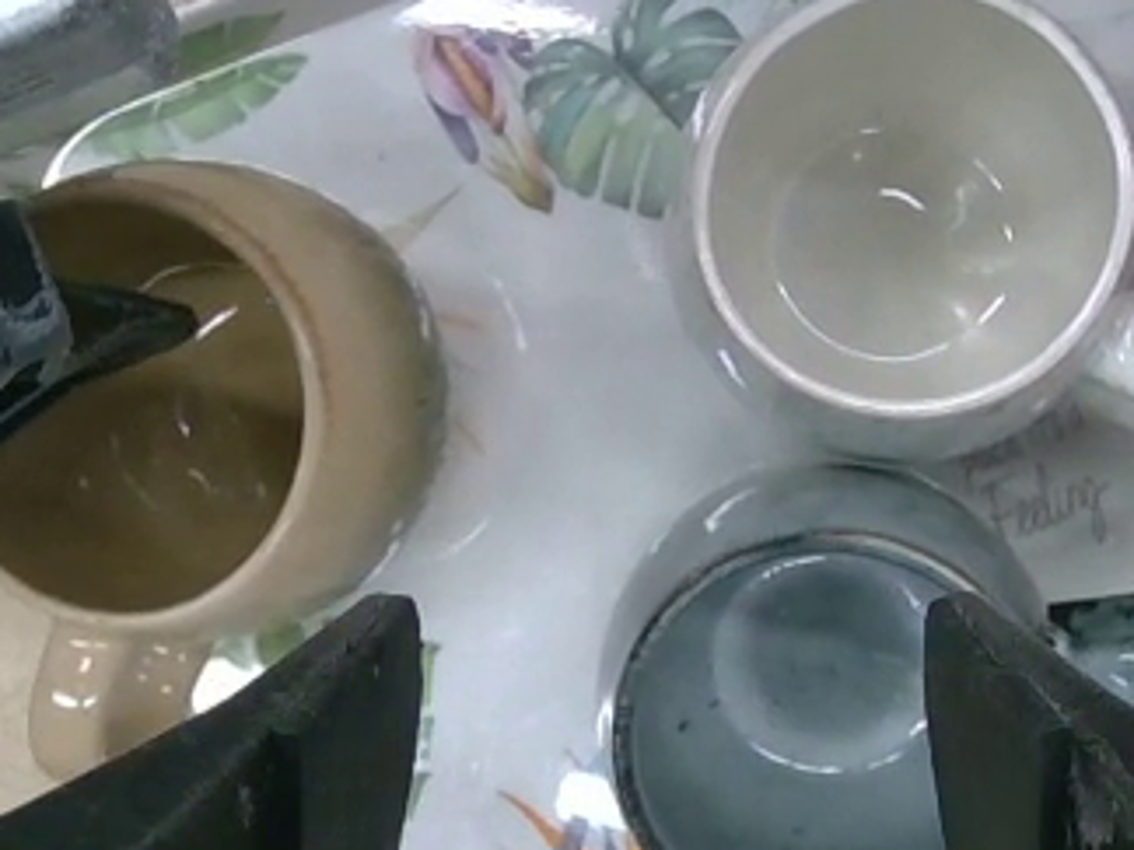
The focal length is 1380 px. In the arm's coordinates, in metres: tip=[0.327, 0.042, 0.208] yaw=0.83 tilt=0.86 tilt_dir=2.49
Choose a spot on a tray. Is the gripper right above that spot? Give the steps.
Tray: pixel (484, 71)
Going straight down, the gripper lands at: (732, 542)
Offset right in the picture: about -0.067 m
Offset up in the picture: about 0.108 m
Picture right, in the arm's axes = (cos(yaw), sin(yaw)) = (cos(0.83), sin(0.83)) = (0.675, 0.738)
Picture up, in the arm's axes = (-sin(yaw), cos(yaw)) = (-0.738, 0.675)
Move = offset right * picture right + offset up * picture up = -0.067 * (0.675, 0.738) + 0.108 * (-0.738, 0.675) = (-0.125, 0.023) m
New position = tip + move = (0.327, 0.042) + (-0.125, 0.023) = (0.202, 0.065) m
Length of the move = sqrt((-0.125)^2 + 0.023^2) = 0.127 m
Lined up (within 0.02 m)? 0.127 >= 0.02, so no
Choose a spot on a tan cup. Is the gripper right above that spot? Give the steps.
Tan cup: pixel (211, 491)
Going straight down, the gripper lands at: (732, 542)
Offset right in the picture: about -0.131 m
Offset up in the picture: about 0.006 m
Picture right, in the arm's axes = (cos(yaw), sin(yaw)) = (cos(0.83), sin(0.83)) = (0.675, 0.738)
Picture up, in the arm's axes = (-sin(yaw), cos(yaw)) = (-0.738, 0.675)
Move = offset right * picture right + offset up * picture up = -0.131 * (0.675, 0.738) + 0.006 * (-0.738, 0.675) = (-0.093, -0.093) m
New position = tip + move = (0.327, 0.042) + (-0.093, -0.093) = (0.234, -0.051) m
Length of the move = sqrt((-0.093)^2 + (-0.093)^2) = 0.132 m
Lined up (within 0.02 m)? 0.132 >= 0.02, so no
